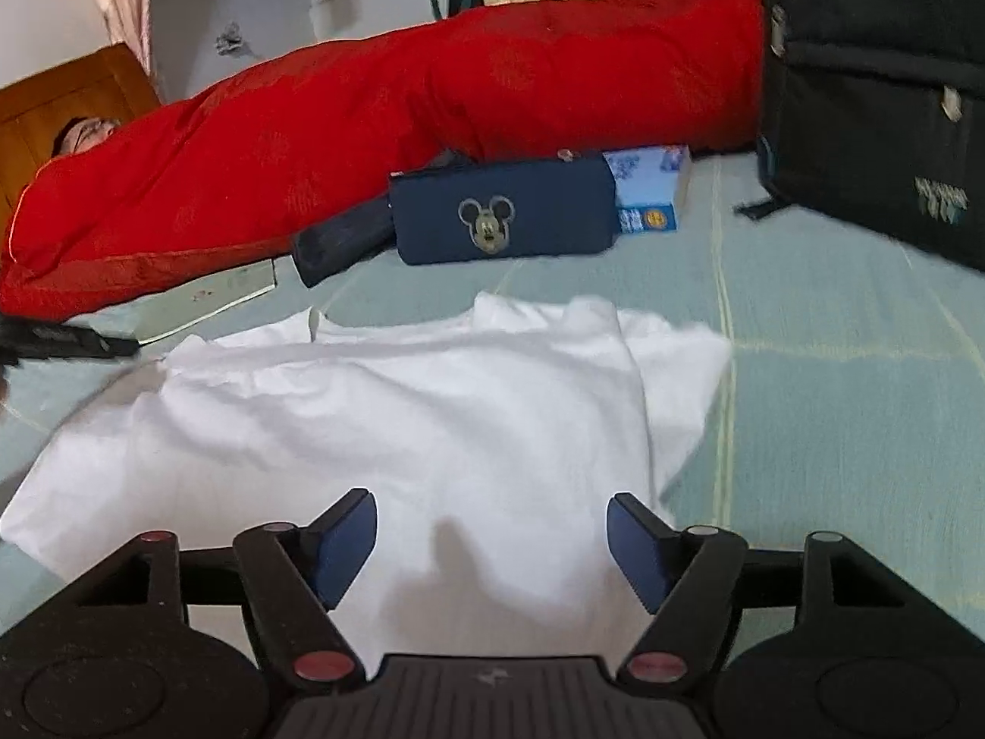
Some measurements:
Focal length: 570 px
[request] Measure the width of the navy pouch near (539, 205) from the image. Roughly is fine.
[reply] The navy pouch near (539, 205): about 77 millimetres.
[request] Ranking the red quilt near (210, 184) and the navy pouch near (539, 205) by distance from the camera, which comes out farther?
[reply] The more distant is the red quilt.
